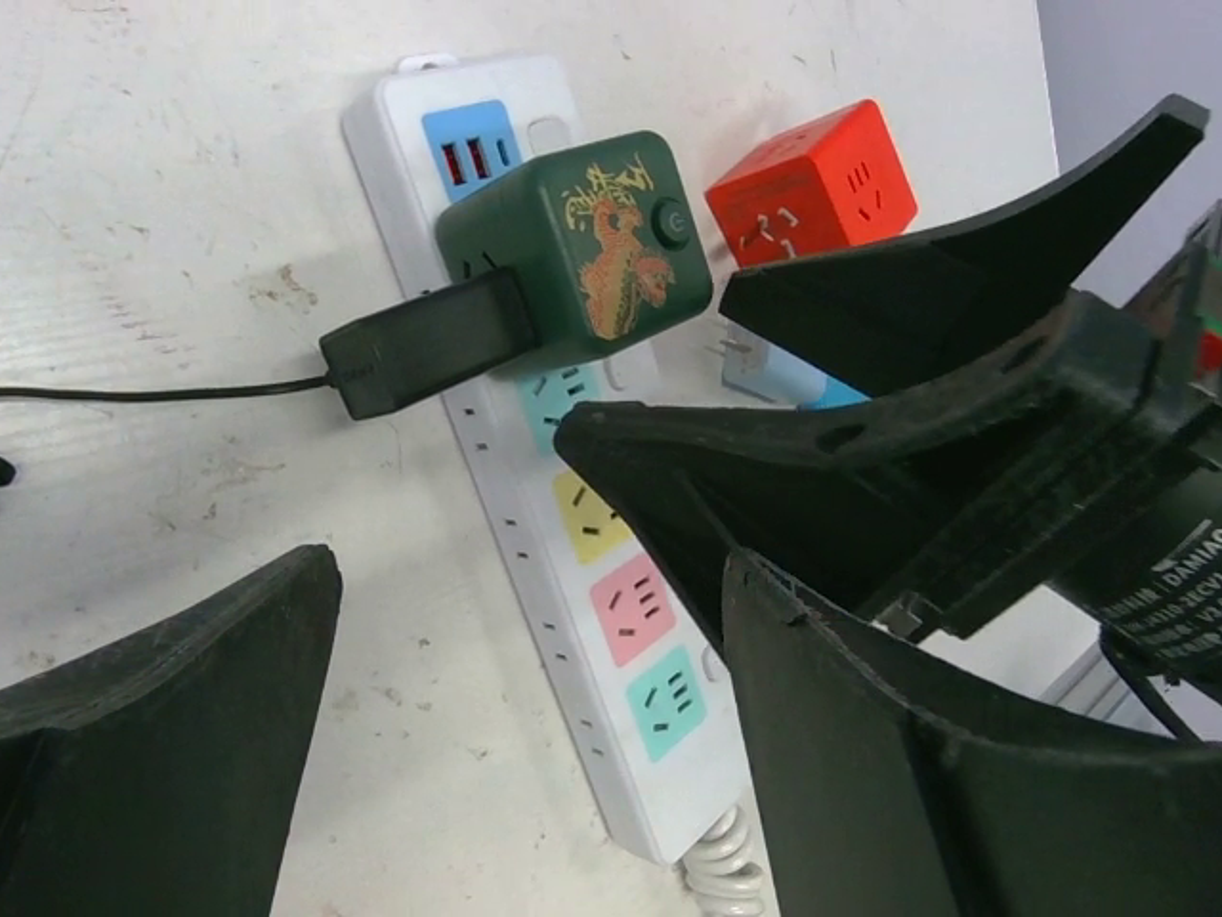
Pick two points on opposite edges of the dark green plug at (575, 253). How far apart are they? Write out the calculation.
Physical span ≈ 5.5 cm
Endpoints: (539, 156), (612, 351)
Span in the image = sqrt((612 - 539)^2 + (351 - 156)^2) = 208 px
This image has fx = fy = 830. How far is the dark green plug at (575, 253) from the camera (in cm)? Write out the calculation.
Depth = focal length * physical span / span in the image = 830 * 5.5 / 208 = 21.9 cm
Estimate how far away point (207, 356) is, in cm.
25.0
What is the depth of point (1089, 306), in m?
0.118
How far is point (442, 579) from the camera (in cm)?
29.6
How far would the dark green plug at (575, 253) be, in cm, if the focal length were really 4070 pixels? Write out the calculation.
Depth = focal length * physical span / span in the image = 4070 * 5.5 / 208 = 107.6 cm
